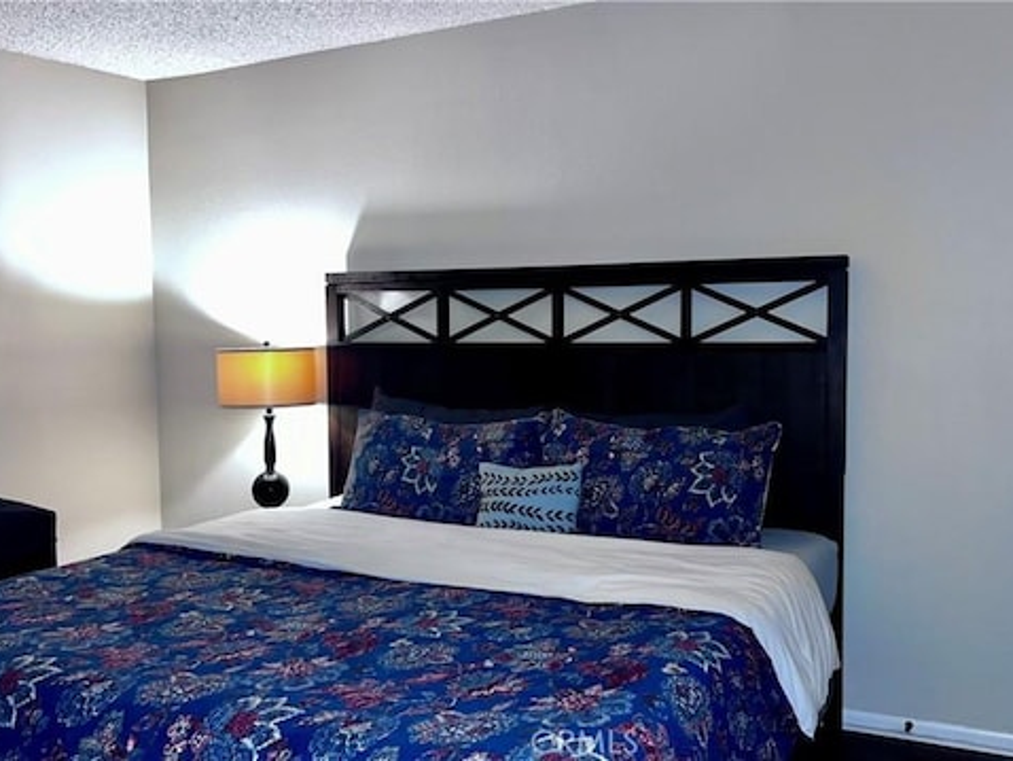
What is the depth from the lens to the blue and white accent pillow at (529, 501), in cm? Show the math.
Opposite edges: (479, 498), (580, 498)
Physical size across the view ≈ 30.9 cm
Size in pixels = 580 - 479 = 101 px
Focal length ≈ 1050 px
Distance = focal length · physical size / size in pixels = 1050 · 30.9 / 101 = 321.2 cm
